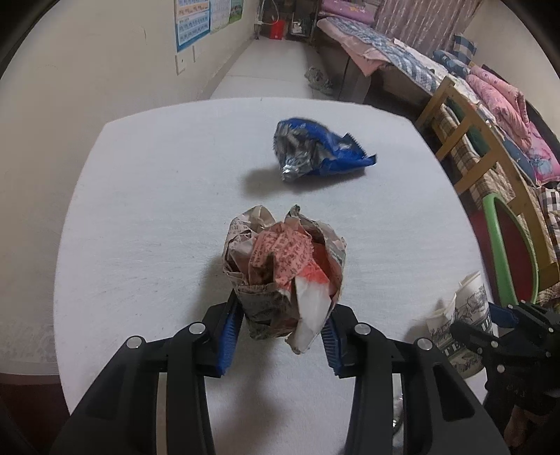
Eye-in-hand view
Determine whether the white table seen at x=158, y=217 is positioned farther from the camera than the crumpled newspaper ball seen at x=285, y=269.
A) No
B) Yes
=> B) Yes
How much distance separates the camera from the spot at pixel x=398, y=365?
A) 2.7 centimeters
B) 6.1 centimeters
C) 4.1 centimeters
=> B) 6.1 centimeters
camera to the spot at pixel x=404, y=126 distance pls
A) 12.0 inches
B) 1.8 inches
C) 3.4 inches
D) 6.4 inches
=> A) 12.0 inches
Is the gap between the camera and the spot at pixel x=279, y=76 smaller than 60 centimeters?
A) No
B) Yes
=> A) No
